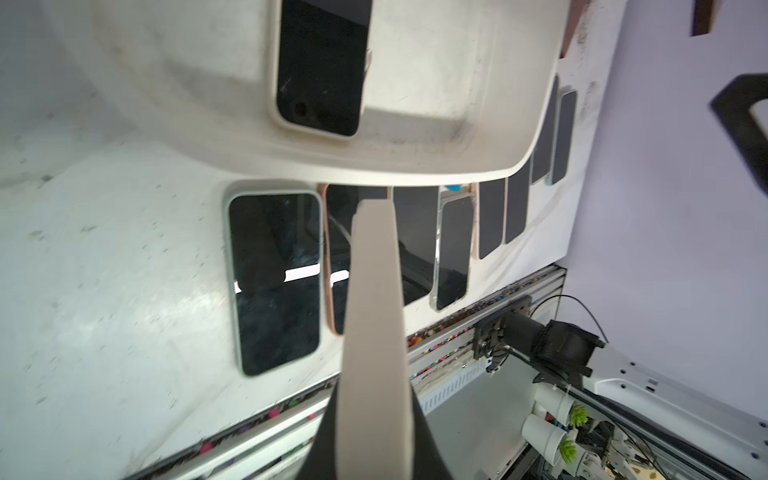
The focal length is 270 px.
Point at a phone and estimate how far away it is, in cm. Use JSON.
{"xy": [318, 29], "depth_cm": 19.6}
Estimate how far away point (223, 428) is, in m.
0.236
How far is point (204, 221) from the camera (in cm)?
19.2
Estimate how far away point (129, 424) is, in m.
0.192
